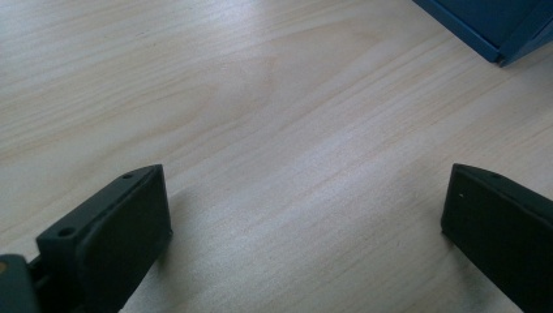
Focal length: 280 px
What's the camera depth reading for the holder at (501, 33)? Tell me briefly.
12.0 cm, roughly.

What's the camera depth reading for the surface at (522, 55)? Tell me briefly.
About 12.8 cm from the camera.

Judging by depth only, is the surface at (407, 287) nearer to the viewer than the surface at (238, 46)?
yes

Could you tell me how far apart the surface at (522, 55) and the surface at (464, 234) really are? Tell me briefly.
About 10.3 cm, straight-line.

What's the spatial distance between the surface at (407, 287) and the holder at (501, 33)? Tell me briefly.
Approximately 11.4 cm.

